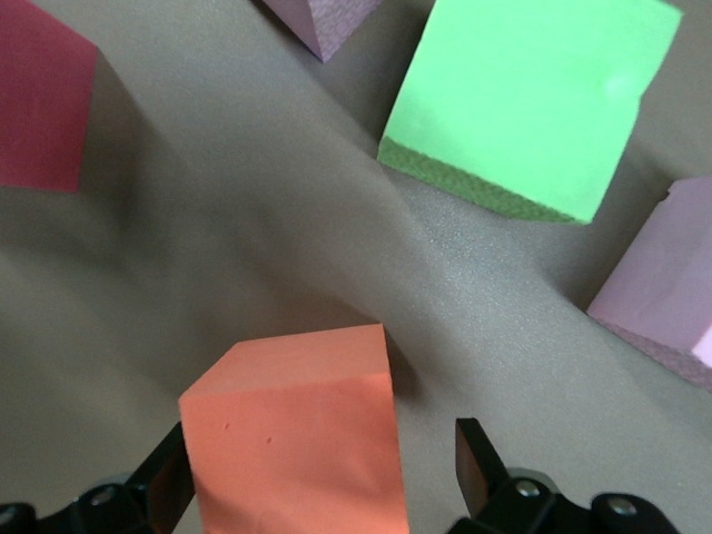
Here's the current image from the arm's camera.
Q: If the pink block at 48,60 were knocked directly away from the orange block at 290,431, would it slide toward the right or left edge of the picture?
A: left
Q: Rotating the picture 90 degrees counterclockwise, which would sit farther left, the orange block at 290,431 or the green block at 515,114?
A: the green block
Q: If you ran np.fliplr on the photo, which side would the green block at 515,114 appear on, right or left?
A: left
Q: Which has less clearance from the photo's top edge, the green block at 515,114 or the orange block at 290,431?
A: the green block
